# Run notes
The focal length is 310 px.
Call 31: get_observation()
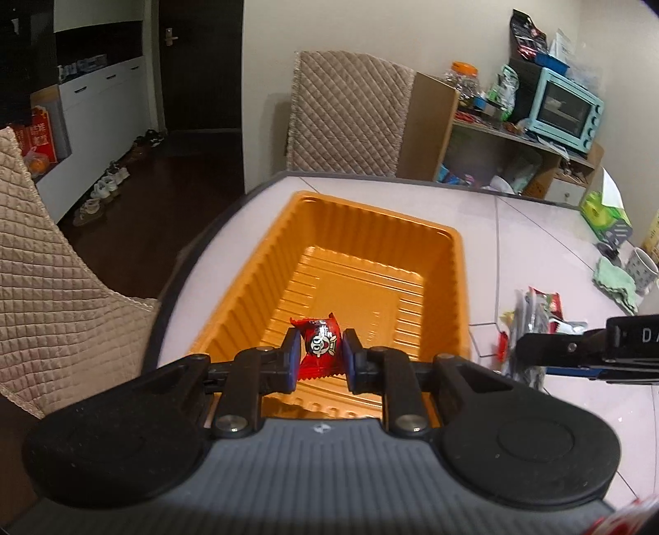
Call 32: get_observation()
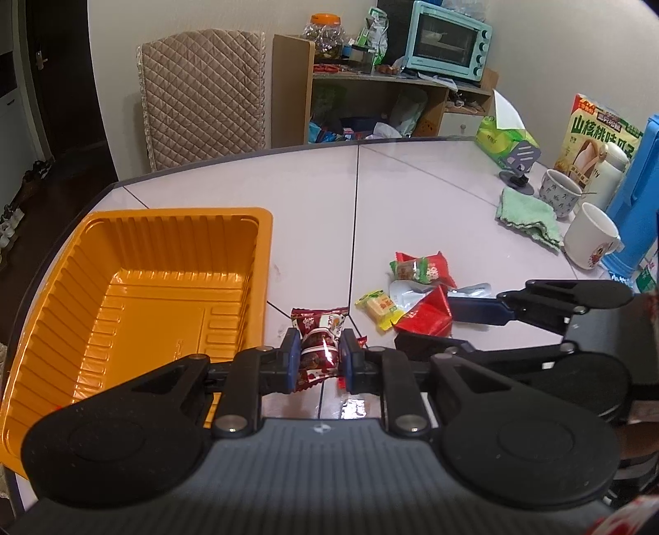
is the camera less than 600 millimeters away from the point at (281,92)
No.
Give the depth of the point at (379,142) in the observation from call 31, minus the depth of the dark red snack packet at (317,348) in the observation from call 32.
964 millimeters.
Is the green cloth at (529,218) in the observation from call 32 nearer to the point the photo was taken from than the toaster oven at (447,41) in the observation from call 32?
Yes.
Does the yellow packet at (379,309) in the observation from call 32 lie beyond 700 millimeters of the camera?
No.
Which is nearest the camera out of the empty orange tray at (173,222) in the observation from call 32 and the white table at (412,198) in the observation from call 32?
The empty orange tray.
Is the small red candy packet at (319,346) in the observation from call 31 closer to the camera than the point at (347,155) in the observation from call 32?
Yes.
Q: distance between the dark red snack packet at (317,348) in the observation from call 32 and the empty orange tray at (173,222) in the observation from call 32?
214 millimeters.
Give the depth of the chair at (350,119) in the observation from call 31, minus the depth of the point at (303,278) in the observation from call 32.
729 millimeters.
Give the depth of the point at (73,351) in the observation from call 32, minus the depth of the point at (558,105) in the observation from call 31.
-707 millimeters.
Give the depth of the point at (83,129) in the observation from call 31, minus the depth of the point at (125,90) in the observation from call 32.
589 millimeters.
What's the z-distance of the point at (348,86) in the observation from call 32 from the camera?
1259 millimeters.
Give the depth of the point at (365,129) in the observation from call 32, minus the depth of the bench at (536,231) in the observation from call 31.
679 millimeters.
